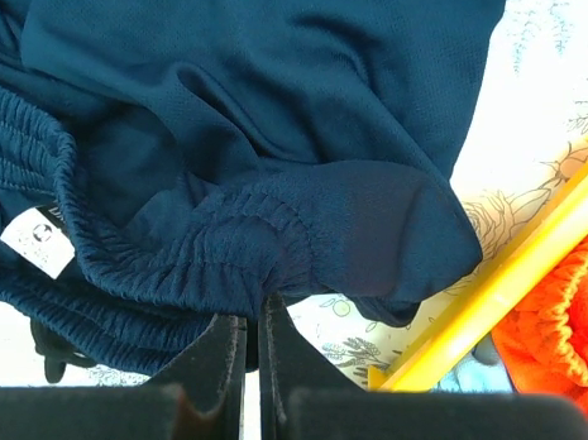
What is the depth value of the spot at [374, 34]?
The spot at [374, 34] lies at roughly 21.5 cm from the camera.
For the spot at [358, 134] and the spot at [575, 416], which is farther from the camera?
Of the spot at [358, 134] and the spot at [575, 416], the one sitting further away is the spot at [358, 134].
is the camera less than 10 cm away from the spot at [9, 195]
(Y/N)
N
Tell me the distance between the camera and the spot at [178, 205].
The camera sees the spot at [178, 205] at a depth of 23.4 cm.
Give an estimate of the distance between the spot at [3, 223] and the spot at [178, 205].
Between the spot at [3, 223] and the spot at [178, 205], the distance is 9.2 cm.
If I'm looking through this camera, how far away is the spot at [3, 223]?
The spot at [3, 223] lies at roughly 23.9 cm from the camera.
